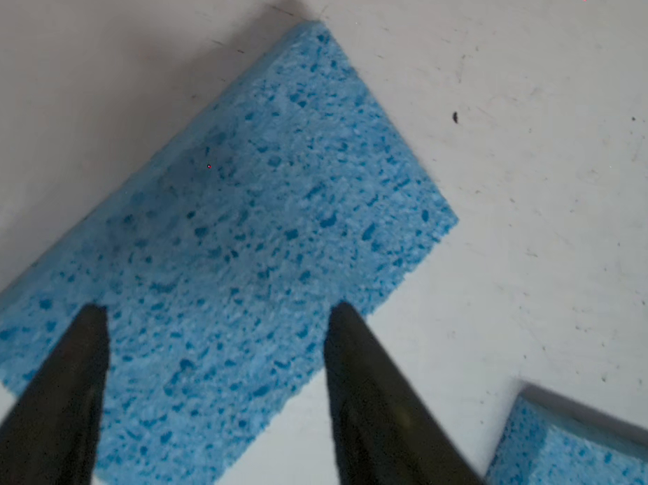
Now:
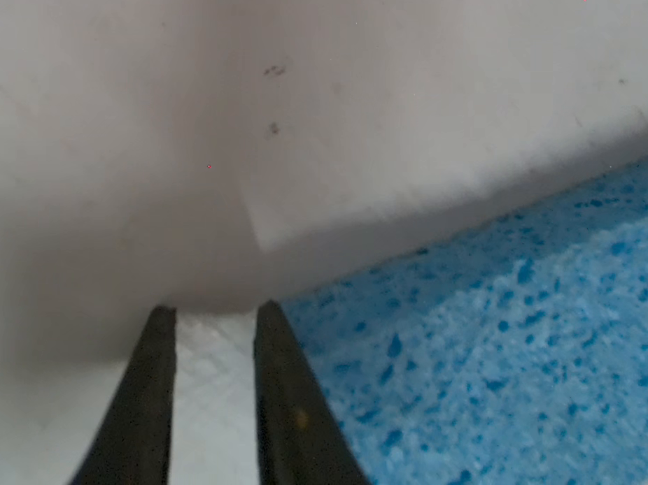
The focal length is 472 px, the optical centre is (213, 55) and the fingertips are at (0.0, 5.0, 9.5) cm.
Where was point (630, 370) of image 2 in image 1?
[307, 219]
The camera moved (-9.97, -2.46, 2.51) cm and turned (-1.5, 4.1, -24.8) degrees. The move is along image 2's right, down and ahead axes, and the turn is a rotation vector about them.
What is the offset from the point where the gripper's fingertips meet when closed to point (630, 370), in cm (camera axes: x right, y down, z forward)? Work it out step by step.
Same point in image 1: (307, 219)
Lens distortion: small
Corrected for the turn = (307, 219) rotated by (1.5, -4.1, 24.8) degrees = (199, 221)
Shift in x = 199 - 630 = -431 px
Pixels from centre = 199 - 213 = -14 px
Depth = (focal length * move right - pixels from centre * move ahead) / shift = (472 * (-9.97) - (-14) * 2.51) / (-431) = (-4705.84 - (-35.14)) / (-431) = -4670.7 / (-431) = 10.8 cm
Right of the camera ≈ 9.6 cm
Down from the camera ≈ 6.8 cm
Offset = (right, down, depth) - fingertips = (9.6, 6.8, 10.8) - (0.0, 5.0, 9.5) = (9.6, 1.8, 1.3) cm
Between the fingers? no
